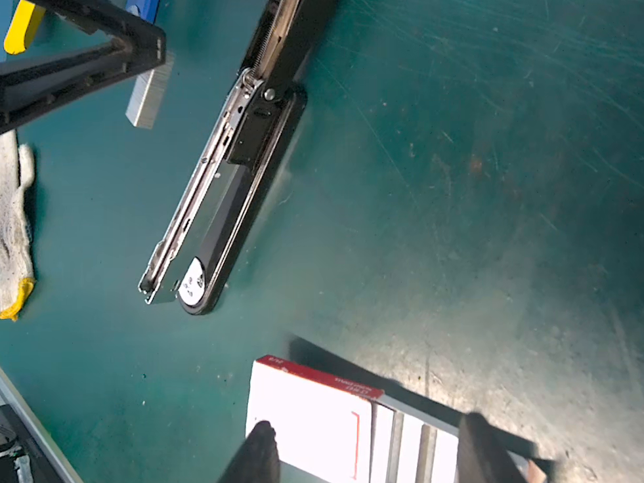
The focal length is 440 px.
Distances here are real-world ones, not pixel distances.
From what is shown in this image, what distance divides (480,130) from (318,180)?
0.09 m

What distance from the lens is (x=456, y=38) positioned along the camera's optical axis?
6.94 inches

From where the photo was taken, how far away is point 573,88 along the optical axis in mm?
147

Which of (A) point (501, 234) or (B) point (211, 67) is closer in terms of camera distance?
(A) point (501, 234)

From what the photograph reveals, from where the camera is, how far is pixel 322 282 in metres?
0.23

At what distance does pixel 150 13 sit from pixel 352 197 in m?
0.24

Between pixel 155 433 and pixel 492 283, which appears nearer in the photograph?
pixel 492 283

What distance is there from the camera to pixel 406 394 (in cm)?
19.7

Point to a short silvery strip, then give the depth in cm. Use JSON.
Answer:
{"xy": [147, 97], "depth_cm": 20.8}

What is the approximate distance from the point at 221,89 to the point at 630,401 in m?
0.26

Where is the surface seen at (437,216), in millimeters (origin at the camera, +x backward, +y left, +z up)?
(-185, -50, 11)

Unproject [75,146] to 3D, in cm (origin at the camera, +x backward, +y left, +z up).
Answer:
(-44.1, 23.6, 8.9)

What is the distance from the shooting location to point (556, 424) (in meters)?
0.16

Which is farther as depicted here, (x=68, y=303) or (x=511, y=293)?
(x=68, y=303)

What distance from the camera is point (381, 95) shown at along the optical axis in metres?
0.20

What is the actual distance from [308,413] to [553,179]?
0.14 m

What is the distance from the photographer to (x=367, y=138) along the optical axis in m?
0.21

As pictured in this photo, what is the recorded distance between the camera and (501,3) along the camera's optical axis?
0.534 feet
